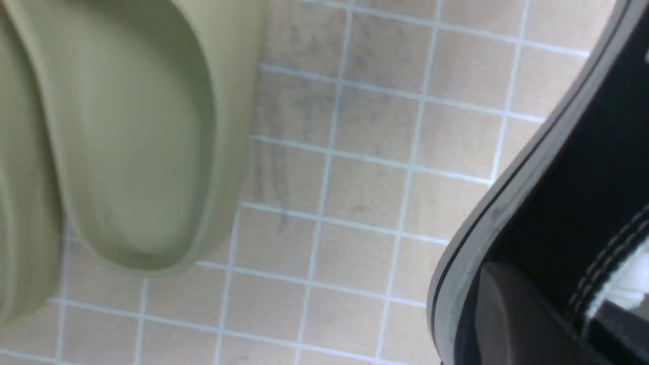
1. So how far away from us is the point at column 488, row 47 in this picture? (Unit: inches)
Maybe 10.3 inches.
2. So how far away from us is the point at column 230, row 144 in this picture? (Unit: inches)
Maybe 9.3 inches.
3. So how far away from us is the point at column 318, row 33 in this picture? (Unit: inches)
Maybe 10.3 inches.
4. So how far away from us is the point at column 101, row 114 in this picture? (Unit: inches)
Maybe 9.5 inches.
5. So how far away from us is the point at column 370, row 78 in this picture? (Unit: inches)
Maybe 10.4 inches.
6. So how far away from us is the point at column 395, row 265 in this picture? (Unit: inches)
Maybe 10.9 inches.
